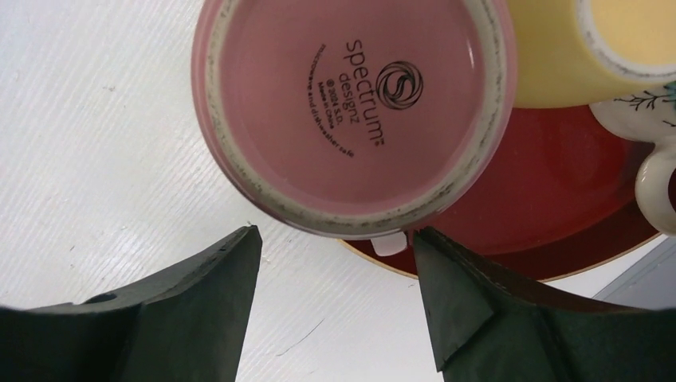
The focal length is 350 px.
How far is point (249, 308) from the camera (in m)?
0.14
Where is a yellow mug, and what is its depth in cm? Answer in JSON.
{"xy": [595, 44], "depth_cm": 9.9}
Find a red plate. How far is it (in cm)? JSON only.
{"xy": [545, 215], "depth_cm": 22.7}
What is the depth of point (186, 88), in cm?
20.2
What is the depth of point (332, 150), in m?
0.11
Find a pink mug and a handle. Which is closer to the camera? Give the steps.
Pink mug: pixel (353, 91), depth ≈ 10.5 cm
Handle: pixel (658, 167), depth ≈ 19.3 cm
Comparison: 10.5 < 19.3
Closer to the camera: pink mug
